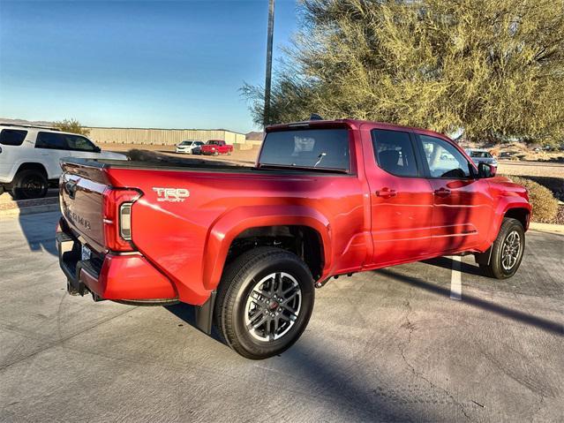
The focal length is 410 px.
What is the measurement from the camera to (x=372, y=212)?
3770 millimetres

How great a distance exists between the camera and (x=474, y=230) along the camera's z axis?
487 centimetres

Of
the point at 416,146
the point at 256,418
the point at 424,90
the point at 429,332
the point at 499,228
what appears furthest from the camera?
the point at 424,90

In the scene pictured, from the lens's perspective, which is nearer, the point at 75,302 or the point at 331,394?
the point at 331,394

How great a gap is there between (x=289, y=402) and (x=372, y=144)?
7.82 feet

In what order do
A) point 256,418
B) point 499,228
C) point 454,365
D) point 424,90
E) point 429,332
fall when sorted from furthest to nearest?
1. point 424,90
2. point 499,228
3. point 429,332
4. point 454,365
5. point 256,418

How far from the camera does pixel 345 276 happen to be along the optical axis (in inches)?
210

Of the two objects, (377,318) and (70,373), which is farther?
(377,318)

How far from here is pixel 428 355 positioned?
3.28 metres

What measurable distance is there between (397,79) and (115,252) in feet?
32.8

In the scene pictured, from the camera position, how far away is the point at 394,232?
4.01m

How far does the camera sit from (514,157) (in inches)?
2452

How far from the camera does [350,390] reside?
277cm

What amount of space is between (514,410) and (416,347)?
88cm

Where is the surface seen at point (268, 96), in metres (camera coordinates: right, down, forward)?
(-0.44, -3.82, 13.64)

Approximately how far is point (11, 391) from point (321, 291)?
10.0 feet

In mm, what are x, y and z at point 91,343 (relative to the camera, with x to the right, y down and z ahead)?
(-1550, 1069, 3328)

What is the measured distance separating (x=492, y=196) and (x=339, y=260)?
261 centimetres

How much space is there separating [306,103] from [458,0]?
4950 millimetres

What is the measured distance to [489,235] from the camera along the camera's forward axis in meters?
5.08

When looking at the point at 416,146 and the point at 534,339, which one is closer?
the point at 534,339

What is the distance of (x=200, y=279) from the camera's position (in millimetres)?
2806

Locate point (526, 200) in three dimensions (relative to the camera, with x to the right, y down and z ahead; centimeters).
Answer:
(331, -14, 556)
